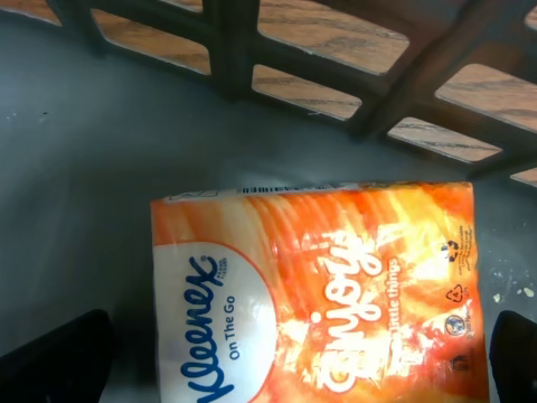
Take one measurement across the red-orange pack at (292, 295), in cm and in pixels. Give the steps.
Real size ≈ 6.9 cm
Opposite edges: (155, 298), (477, 291)
Apparent size = √((477 − 155)² + (298 − 291)²) = 322 px
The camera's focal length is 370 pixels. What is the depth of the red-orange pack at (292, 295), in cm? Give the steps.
Depth = focal length × real size ÷ apparent size = 370 × 6.9 ÷ 322 = 7.9 cm
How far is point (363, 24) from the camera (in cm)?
14.7
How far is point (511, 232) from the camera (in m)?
0.11
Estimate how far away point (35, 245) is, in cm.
10.4
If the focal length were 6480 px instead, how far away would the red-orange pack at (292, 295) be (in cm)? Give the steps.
Depth = focal length × real size ÷ apparent size = 6480 × 6.9 ÷ 322 = 138.9 cm
